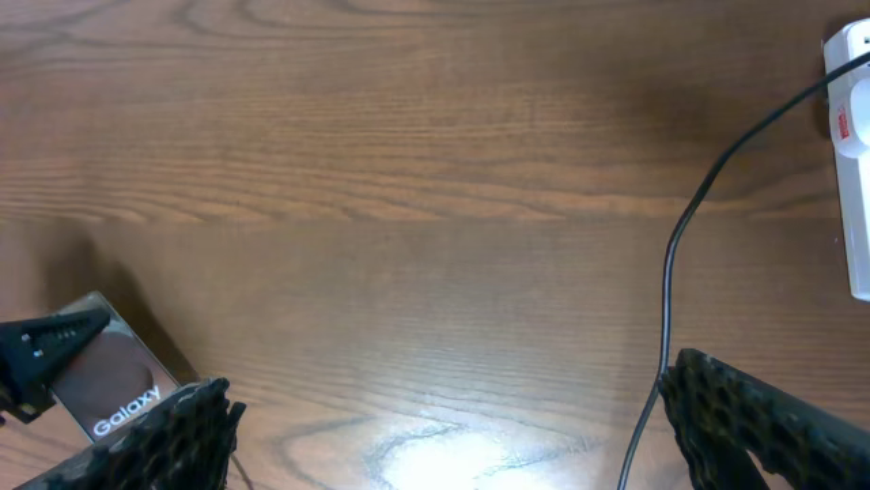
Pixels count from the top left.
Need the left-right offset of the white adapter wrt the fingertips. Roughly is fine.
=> 30 cm to the right
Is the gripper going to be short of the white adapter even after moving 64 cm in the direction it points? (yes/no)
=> no
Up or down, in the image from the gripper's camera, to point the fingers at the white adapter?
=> up
